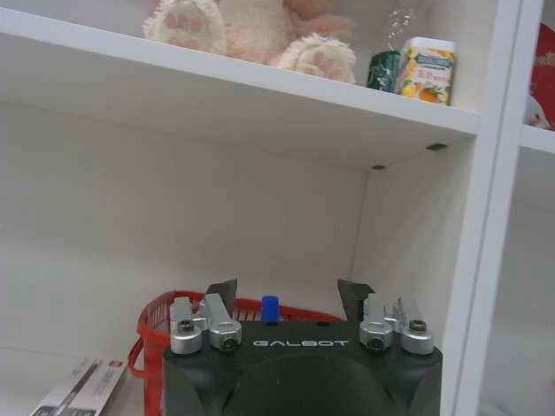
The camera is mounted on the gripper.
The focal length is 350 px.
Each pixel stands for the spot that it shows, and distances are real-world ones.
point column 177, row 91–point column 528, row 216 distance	56.2 cm
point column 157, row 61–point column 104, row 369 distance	36.4 cm
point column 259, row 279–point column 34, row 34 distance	37.4 cm
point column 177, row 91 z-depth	29.9 cm
